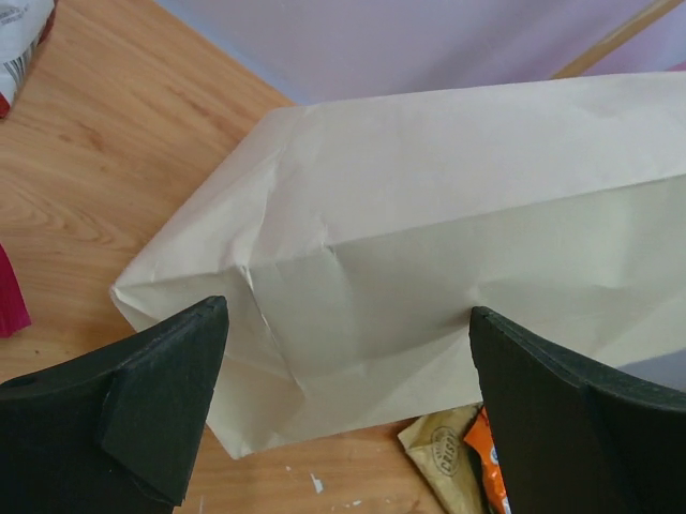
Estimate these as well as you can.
If I wanted my jaws lined up with the red-white packet seen at <27, 20>, how far would I slide sideways?
1. left by 202 millimetres 2. right by 202 millimetres
1
In 3D, how far are the fingertips from the tan packet seen at <432, 441>?
1. 566 millimetres 2. 294 millimetres
2
Left or right of the gripper: the orange packet seen at <479, 438>?
1. left 2. right
2
